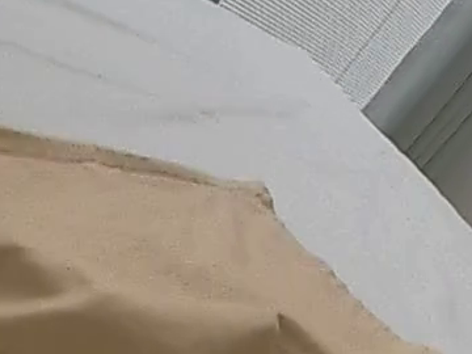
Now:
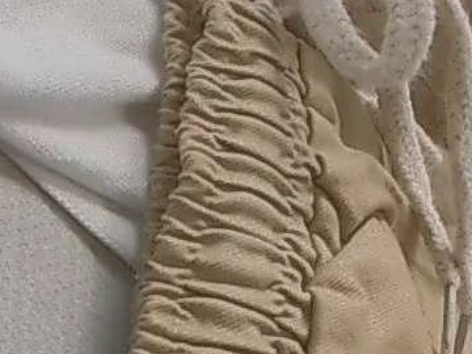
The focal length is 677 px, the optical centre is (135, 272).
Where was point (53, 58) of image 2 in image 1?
out of view
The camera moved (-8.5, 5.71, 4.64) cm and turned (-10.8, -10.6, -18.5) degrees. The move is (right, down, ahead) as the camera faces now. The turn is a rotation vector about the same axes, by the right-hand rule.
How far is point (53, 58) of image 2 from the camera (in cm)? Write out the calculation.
Same point in image 1: out of view, so can't triangulate
Depth by eye ≈ 10.6 cm
